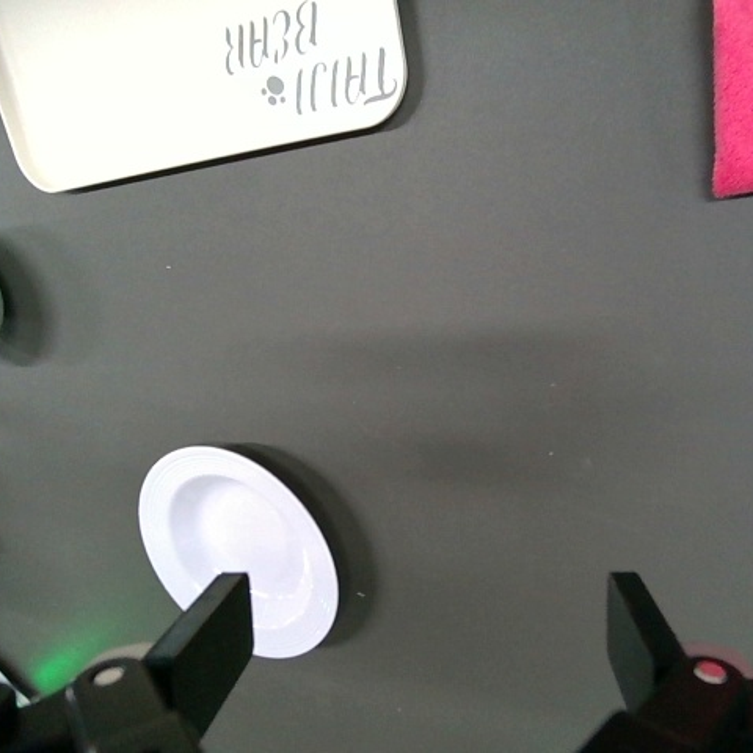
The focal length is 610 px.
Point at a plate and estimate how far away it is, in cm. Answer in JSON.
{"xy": [218, 513], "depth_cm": 57.5}
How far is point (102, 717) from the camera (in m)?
0.09
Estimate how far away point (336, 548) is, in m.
0.55
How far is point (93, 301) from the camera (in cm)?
55.9
